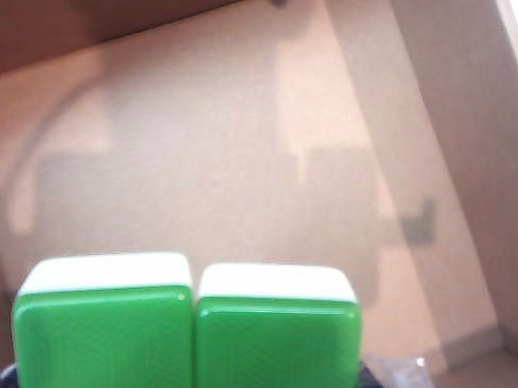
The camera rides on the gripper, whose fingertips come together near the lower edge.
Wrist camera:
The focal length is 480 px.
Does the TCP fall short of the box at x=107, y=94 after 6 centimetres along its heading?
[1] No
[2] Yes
[2] Yes
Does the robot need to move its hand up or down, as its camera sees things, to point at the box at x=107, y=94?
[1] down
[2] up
[2] up
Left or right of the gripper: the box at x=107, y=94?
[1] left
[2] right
[1] left
